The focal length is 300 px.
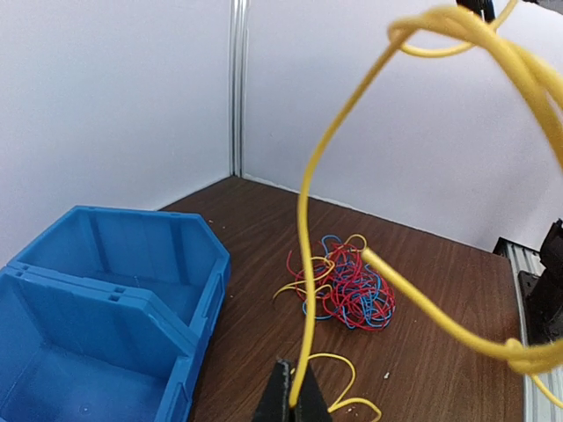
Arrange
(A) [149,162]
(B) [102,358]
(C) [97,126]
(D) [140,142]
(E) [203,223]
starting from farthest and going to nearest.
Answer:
(A) [149,162] → (D) [140,142] → (C) [97,126] → (E) [203,223] → (B) [102,358]

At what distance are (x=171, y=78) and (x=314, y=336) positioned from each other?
568mm

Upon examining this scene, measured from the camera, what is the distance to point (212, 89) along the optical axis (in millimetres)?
667

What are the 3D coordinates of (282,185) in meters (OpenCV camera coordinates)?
(-0.017, -0.093, 0.791)

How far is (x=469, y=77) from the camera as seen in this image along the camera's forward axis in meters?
0.458

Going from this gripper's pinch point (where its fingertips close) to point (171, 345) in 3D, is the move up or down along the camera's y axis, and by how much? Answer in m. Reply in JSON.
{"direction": "down", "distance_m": 0.057}

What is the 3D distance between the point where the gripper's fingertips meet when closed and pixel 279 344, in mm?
248

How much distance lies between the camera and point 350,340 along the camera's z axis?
1.085 feet

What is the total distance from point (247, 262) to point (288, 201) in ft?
0.767

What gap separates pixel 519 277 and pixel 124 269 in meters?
0.673

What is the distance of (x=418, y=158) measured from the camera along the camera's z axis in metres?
0.578

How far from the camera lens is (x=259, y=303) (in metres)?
0.380

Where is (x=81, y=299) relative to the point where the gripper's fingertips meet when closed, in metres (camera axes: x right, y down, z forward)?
(-0.187, 0.018, 0.121)

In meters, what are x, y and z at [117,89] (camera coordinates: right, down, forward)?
(-0.320, -0.244, 0.453)

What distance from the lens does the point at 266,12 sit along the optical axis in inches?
23.74

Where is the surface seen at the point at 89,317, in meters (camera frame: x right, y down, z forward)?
(-0.189, 0.093, 0.227)

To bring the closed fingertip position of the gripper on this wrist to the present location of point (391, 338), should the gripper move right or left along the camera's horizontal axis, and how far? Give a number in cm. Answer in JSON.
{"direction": "right", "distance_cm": 12.6}

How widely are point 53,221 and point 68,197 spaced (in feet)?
0.168

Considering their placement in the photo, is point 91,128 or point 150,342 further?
point 91,128

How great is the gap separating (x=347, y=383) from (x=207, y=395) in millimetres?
146

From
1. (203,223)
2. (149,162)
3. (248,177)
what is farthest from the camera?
(248,177)

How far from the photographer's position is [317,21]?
559 millimetres

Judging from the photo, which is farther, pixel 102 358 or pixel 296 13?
pixel 296 13

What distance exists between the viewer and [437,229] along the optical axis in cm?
61.2

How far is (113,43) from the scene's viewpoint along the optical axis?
1.335ft

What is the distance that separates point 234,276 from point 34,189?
37.3 cm
